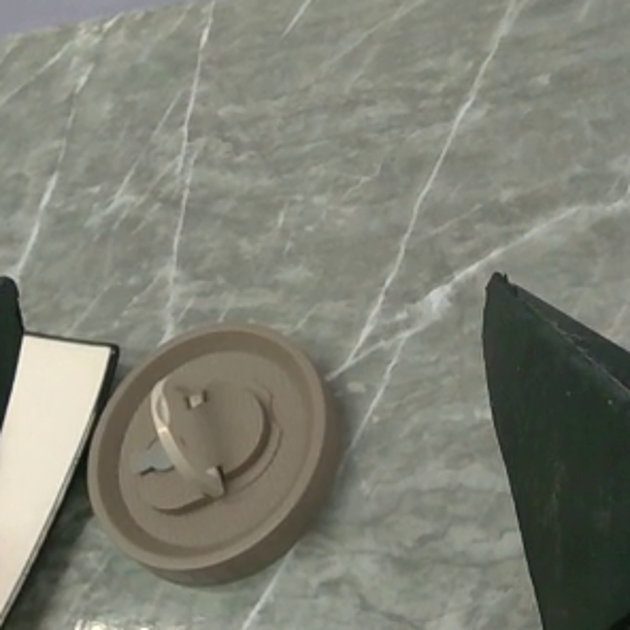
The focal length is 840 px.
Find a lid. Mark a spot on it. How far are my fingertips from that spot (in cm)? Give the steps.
Where the fingertips would meet: pixel (245, 301), depth ≈ 14.9 cm
Lid: pixel (213, 452), depth ≈ 36.2 cm
Ahead = object depth − fingertip depth = 36.2 − 14.9 = 21.3 cm
Right of the fingertips ≈ -2.1 cm
Down from the fingertips ≈ 9.2 cm
Total distance = √(ahead² + right² + down²) = √(21.3² + (-2.1)² + 9.2²) = 23.3 cm
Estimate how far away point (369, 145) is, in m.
0.467
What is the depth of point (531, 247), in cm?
38.5
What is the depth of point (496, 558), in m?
0.307
